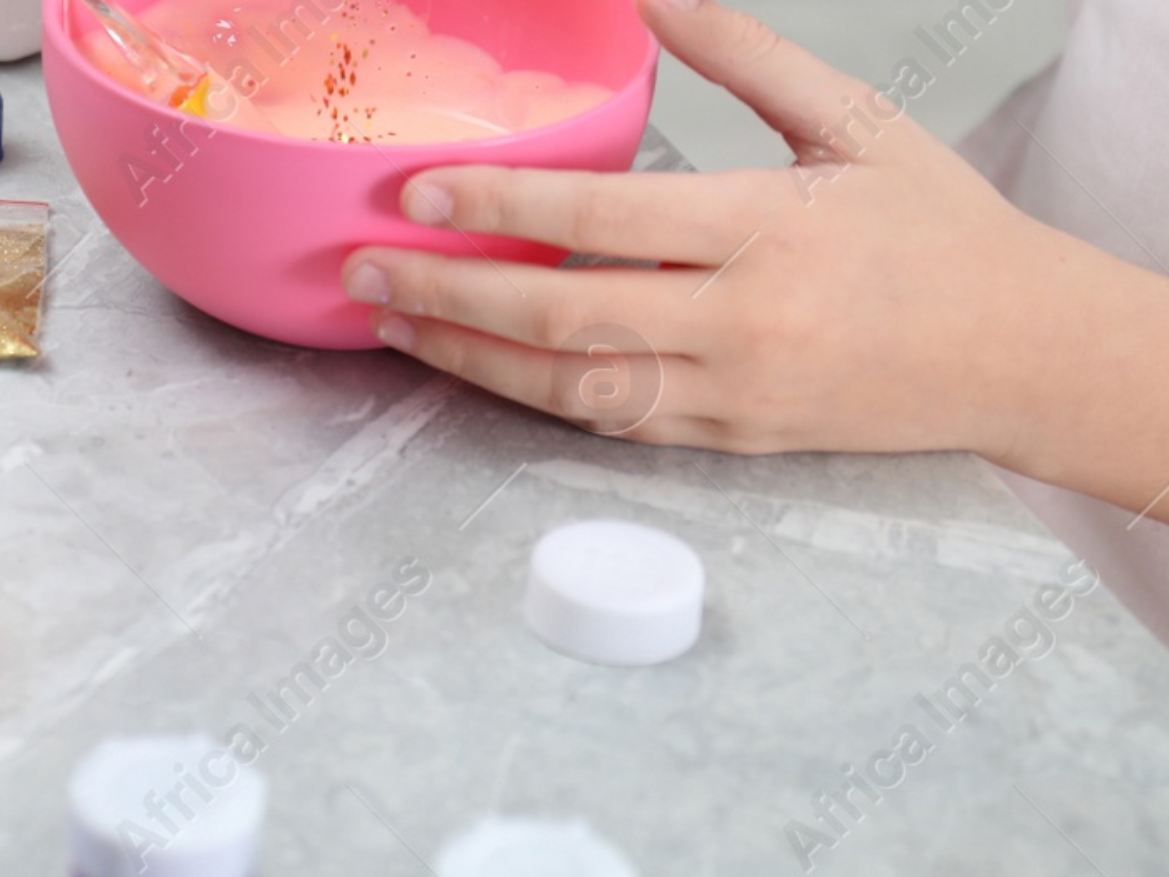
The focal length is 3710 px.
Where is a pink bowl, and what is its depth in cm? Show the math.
Location: (309, 187)
Opposite edges: (74, 170), (634, 15)
Apparent span = sqrt((634 - 74)^2 + (170 - 15)^2) = 581 px
Actual span ≈ 13.0 cm
Depth = focal length * actual span / apparent span = 3710 * 13.0 / 581 = 83.0 cm
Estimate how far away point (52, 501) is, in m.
0.80
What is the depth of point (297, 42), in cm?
90.7
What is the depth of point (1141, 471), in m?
0.84
